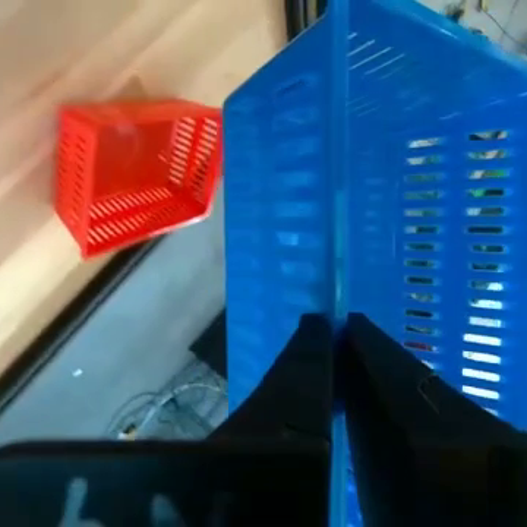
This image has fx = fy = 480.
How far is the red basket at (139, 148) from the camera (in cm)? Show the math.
Real size: about 11.3 cm
Edges: (135, 103), (142, 239)
Apparent size = sqrt((142 - 135)^2 + (239 - 103)^2) = 136 px
Depth = focal length * real size / apparent size = 480 * 11.3 / 136 = 39.9 cm
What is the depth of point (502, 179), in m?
0.17
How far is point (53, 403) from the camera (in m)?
1.95
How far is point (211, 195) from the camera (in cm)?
46.2
